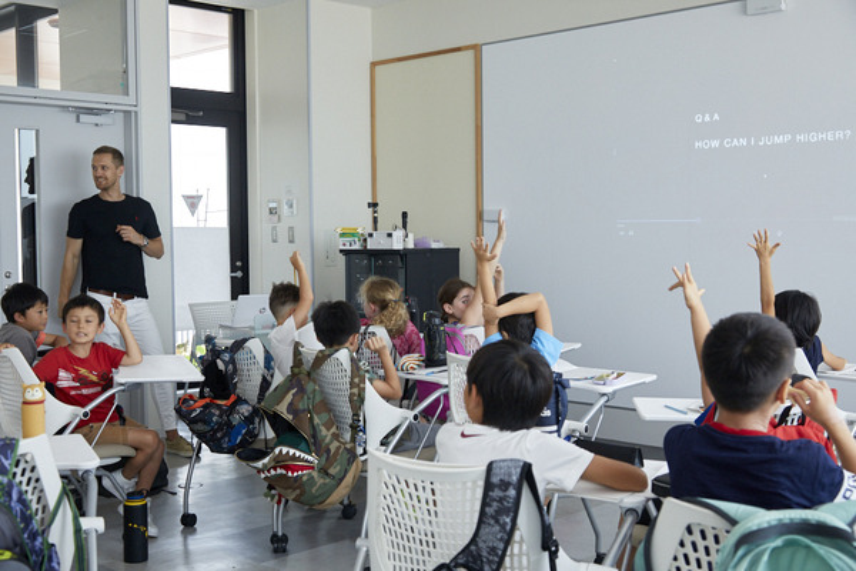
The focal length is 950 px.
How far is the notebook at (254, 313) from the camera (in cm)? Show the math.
Edges: (232, 317), (273, 317)
True span ≈ 28.6 cm
Apparent span = 273 − 232 = 41 px
Distance from the camera = focal length × true span ÷ apparent span = 950 × 28.6 ÷ 41 = 662.7 cm
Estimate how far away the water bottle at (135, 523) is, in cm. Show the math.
Edges: (135, 490), (135, 564)
True span ≈ 31.1 cm
Apparent span = 564 − 490 = 74 px
Distance from the camera = focal length × true span ÷ apparent span = 950 × 31.1 ÷ 74 = 399.3 cm
